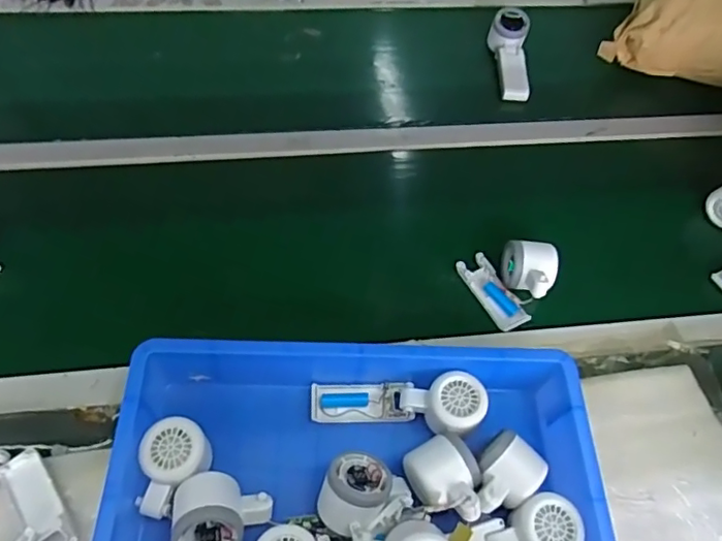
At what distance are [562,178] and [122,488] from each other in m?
0.692

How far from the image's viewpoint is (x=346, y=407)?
1.944ft

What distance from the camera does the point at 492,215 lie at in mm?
816

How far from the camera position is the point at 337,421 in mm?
588

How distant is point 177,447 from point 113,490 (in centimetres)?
6.0

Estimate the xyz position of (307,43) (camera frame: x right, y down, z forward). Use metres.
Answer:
(-0.088, -0.370, 0.937)

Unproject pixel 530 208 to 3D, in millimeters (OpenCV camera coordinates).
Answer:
(245, -90, 828)

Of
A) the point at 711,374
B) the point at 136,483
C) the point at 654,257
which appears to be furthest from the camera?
the point at 654,257

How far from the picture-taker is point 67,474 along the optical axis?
0.551 m

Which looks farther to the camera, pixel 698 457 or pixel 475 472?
pixel 698 457

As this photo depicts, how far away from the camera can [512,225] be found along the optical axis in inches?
31.97

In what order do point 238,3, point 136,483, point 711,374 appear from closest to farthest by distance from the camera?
point 136,483 < point 711,374 < point 238,3

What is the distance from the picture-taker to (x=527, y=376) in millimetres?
590

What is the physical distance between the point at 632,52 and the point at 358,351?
695mm

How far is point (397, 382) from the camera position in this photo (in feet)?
1.977

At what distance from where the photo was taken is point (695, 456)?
0.594 metres

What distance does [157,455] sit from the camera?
50.6cm

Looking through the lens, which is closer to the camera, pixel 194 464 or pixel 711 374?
pixel 194 464

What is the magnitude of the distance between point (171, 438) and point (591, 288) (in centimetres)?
55.1

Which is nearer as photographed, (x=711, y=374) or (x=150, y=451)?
(x=150, y=451)

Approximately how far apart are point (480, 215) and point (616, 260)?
0.627ft

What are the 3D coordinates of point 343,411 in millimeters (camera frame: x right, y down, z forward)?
(-18, 145, 591)

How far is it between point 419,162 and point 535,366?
13.99 inches
